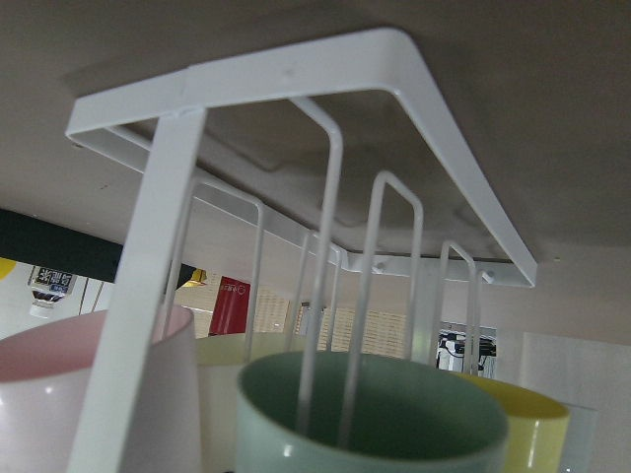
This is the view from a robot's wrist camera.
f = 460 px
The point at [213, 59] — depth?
around 0.118 meters
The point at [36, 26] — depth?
around 0.119 meters
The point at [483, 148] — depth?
around 0.138 meters
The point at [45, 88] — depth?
around 0.155 meters
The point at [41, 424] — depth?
around 0.125 meters
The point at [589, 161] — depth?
around 0.133 meters
